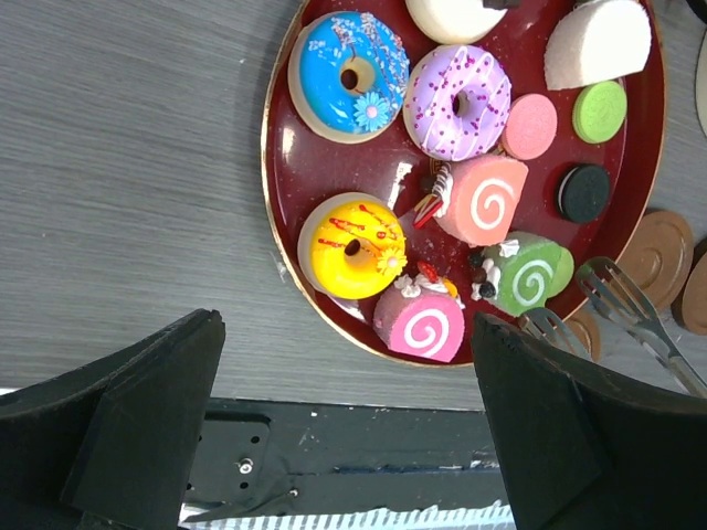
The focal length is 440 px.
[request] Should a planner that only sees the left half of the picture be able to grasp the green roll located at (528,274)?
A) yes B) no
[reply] B
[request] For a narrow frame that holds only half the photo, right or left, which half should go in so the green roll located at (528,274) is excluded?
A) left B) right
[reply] A
